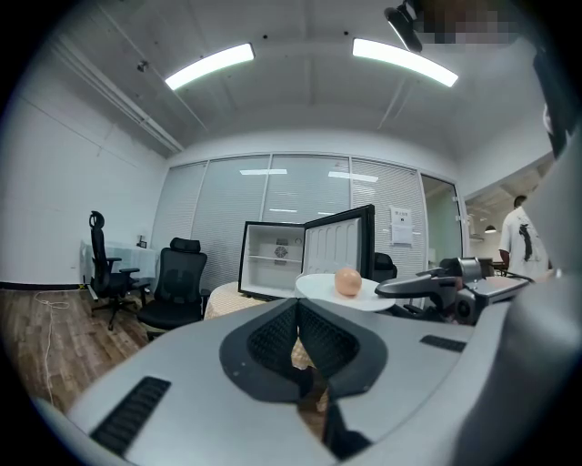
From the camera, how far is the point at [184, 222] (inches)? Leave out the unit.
70.8
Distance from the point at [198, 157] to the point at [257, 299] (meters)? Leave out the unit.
2.563
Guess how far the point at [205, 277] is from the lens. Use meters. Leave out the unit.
1.631
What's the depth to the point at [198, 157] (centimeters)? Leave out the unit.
197.3
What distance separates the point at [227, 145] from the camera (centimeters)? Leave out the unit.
193.4
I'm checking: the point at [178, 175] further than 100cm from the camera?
Yes.
